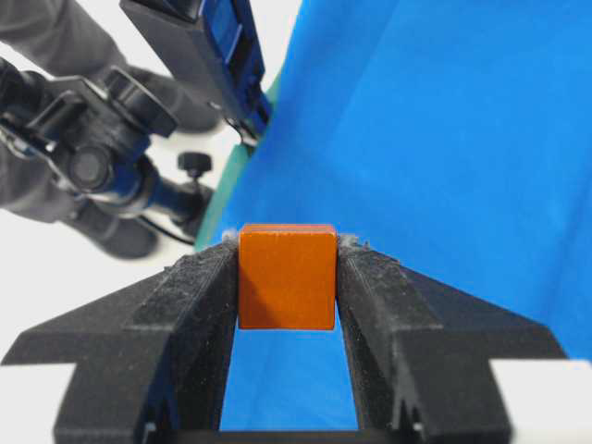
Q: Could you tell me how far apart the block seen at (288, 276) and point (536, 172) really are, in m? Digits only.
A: 0.328
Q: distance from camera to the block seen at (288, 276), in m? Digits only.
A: 0.138
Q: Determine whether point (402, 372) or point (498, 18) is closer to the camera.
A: point (402, 372)
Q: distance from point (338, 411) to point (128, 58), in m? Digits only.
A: 1.104
